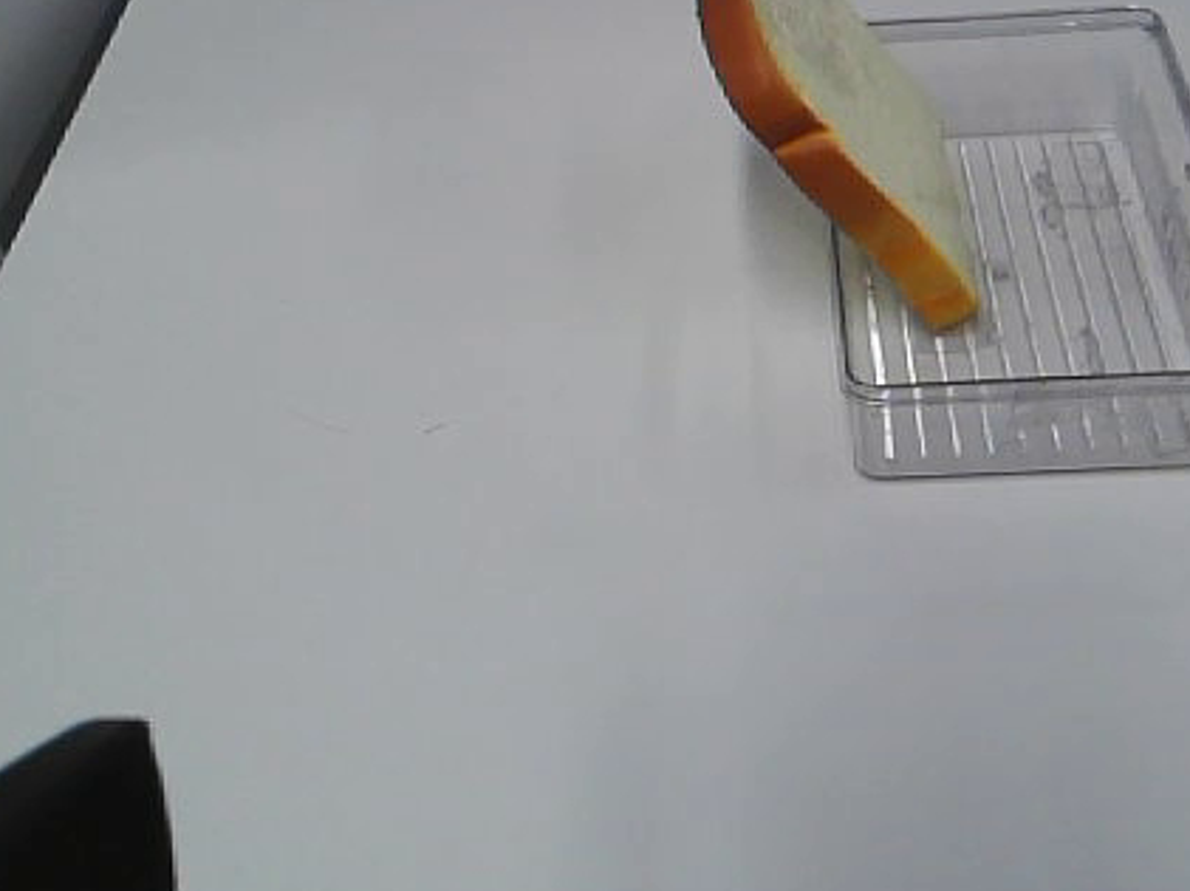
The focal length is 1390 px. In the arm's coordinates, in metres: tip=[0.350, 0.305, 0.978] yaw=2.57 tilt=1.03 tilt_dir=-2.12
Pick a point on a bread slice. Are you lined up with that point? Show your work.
Bread slice: at (804, 72)
Going straight down, the gripper lands: below the image
Gap right in the image ≈ 0.021 m
Gap up in the image ≈ 0.308 m
Image right, in the arm's axes = (cos(yaw), sin(yaw)) = (cos(2.57), sin(2.57)) = (-0.841, 0.541)
Image up, in the arm's axes = (-sin(yaw), cos(yaw)) = (-0.541, -0.841)
Move = gap right × image right + gap up × image up = 0.021 × (-0.841, 0.541) + 0.308 × (-0.541, -0.841) = (-0.184, -0.248) m
Goal = tip + move = (0.350, 0.305) + (-0.184, -0.248) = (0.166, 0.057) m
Length of the move = √((-0.184)² + (-0.248)²) = 0.309 m
Lined up (within 0.02 m)? 0.309 ≥ 0.02, so no
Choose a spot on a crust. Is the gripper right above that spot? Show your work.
Crust: at (942, 292)
Going straight down, the gripper lands: below the image
Gap right in the image ≈ 0.070 m
Gap up in the image ≈ 0.284 m
Image right, in the arm's axes = (cos(yaw), sin(yaw)) = (cos(2.57), sin(2.57)) = (-0.841, 0.541)
Image up, in the arm's axes = (-sin(yaw), cos(yaw)) = (-0.541, -0.841)
Move = gap right × image right + gap up × image up = 0.070 × (-0.841, 0.541) + 0.284 × (-0.541, -0.841) = (-0.213, -0.201) m
Goal = tip + move = (0.350, 0.305) + (-0.213, -0.201) = (0.137, 0.104) m
Length of the move = √((-0.213)² + (-0.201)²) = 0.293 m
Lined up (within 0.02 m)? 0.293 ≥ 0.02, so no
